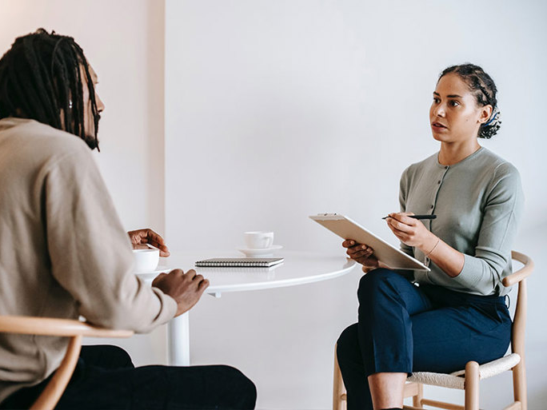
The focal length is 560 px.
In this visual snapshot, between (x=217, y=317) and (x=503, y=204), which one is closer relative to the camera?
(x=503, y=204)

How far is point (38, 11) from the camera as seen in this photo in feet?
8.16

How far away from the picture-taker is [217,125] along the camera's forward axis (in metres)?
2.37

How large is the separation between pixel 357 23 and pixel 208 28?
0.62m

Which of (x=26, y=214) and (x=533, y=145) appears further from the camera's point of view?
(x=533, y=145)

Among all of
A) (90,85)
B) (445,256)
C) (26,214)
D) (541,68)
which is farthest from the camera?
(541,68)

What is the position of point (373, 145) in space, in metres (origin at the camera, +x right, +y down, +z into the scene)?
(0.42, -0.25, 2.32)

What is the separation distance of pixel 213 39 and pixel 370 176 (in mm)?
877

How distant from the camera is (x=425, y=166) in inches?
77.3

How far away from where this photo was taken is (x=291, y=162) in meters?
2.35

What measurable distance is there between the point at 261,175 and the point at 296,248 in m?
0.34

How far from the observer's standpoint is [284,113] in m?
2.35

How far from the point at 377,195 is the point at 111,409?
160cm

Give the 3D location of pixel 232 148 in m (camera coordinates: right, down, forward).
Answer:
(-0.17, -0.24, 2.37)

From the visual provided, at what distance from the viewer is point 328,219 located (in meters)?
1.50

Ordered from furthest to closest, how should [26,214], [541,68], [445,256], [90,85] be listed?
[541,68]
[445,256]
[90,85]
[26,214]

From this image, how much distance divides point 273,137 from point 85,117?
1.33m

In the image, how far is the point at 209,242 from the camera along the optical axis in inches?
93.8

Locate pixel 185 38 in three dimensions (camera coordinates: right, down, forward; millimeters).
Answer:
(-373, -701, 2353)

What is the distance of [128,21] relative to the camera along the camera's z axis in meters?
2.44

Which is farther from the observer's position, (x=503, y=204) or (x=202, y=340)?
(x=202, y=340)

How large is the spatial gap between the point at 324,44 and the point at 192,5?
0.58 metres

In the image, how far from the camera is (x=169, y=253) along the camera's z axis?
170cm
